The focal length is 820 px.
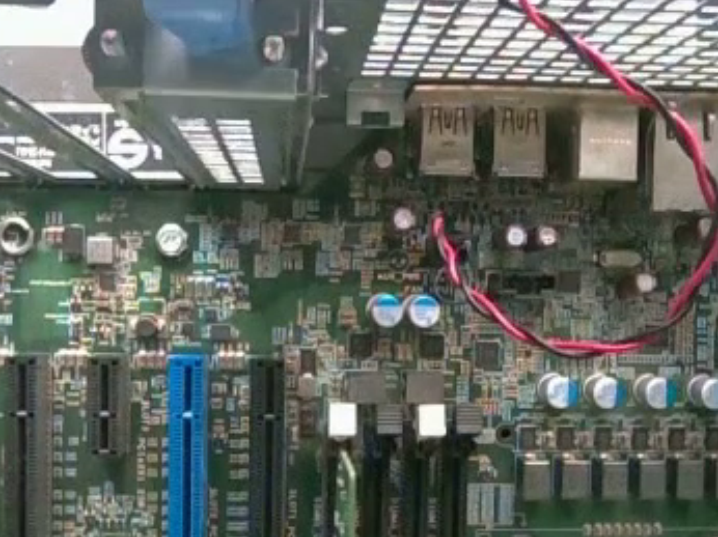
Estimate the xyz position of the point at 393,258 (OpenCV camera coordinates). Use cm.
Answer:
(0.9, -0.3, 21.8)

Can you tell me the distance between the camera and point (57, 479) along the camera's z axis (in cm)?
20.9

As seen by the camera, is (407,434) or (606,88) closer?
(606,88)

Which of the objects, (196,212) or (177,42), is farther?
(196,212)

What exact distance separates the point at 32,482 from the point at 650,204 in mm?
165

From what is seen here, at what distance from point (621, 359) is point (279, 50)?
15.2 cm

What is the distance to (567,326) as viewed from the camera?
0.727 feet

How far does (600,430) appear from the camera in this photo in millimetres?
221

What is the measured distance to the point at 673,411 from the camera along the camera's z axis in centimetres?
22.4

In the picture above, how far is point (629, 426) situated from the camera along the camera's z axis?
22.2cm

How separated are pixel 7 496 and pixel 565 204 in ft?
0.542

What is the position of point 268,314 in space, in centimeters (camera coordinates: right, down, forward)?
(-2.4, 1.2, 21.5)

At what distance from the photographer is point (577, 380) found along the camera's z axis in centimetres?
22.0

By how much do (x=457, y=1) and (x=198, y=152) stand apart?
0.175 ft

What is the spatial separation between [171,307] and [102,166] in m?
0.046

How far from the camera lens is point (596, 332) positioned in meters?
0.222

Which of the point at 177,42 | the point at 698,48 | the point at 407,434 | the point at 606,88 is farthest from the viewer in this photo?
the point at 407,434

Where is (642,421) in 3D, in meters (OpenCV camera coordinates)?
(0.077, 0.042, 0.223)

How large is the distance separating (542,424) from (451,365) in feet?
0.097

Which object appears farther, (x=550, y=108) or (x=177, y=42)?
(x=550, y=108)

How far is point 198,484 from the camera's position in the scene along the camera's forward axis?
20.4cm

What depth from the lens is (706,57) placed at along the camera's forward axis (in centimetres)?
16.3

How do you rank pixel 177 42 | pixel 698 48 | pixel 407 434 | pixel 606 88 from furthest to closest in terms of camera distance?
pixel 407 434, pixel 606 88, pixel 698 48, pixel 177 42
